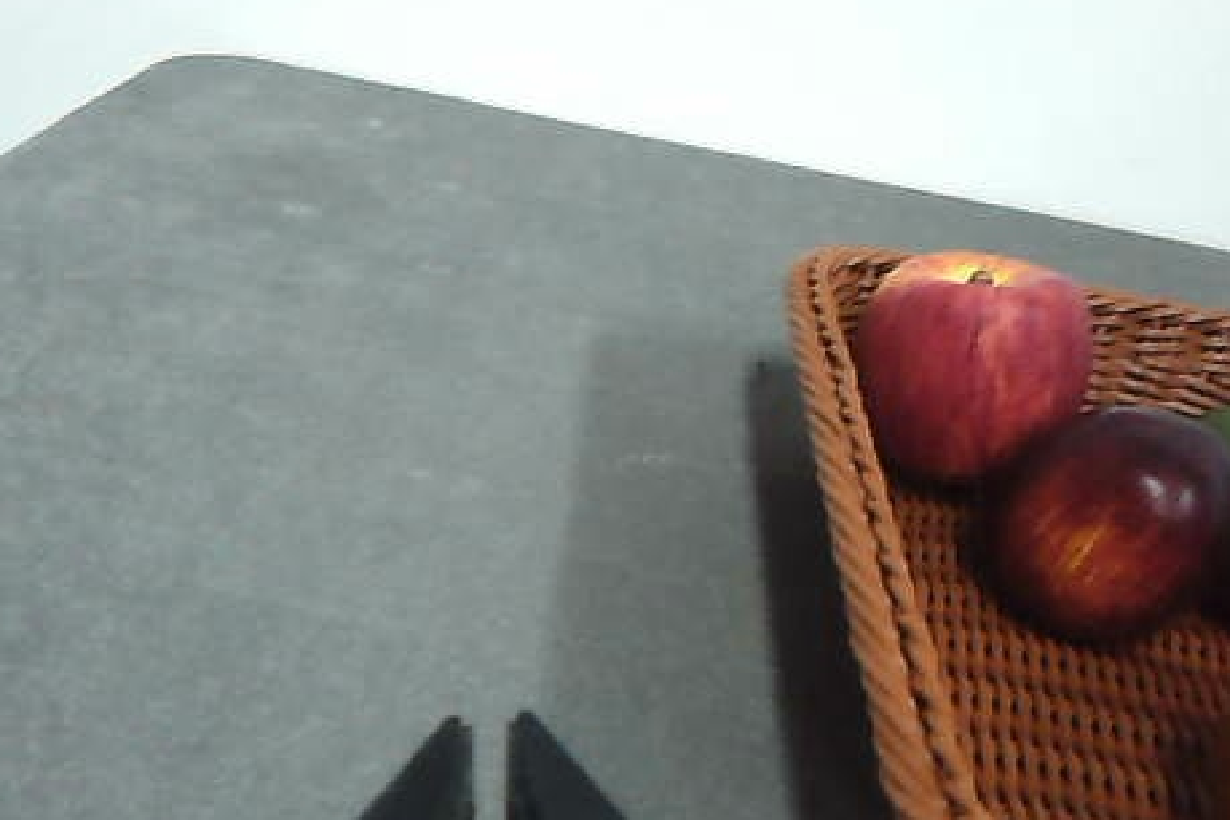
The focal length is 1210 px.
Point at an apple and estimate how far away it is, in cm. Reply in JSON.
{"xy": [974, 338], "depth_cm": 35.9}
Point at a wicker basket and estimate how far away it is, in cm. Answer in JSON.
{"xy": [1041, 778], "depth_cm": 29.3}
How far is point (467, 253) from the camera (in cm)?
53.3
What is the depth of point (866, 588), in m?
0.264
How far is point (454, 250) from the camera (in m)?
0.534
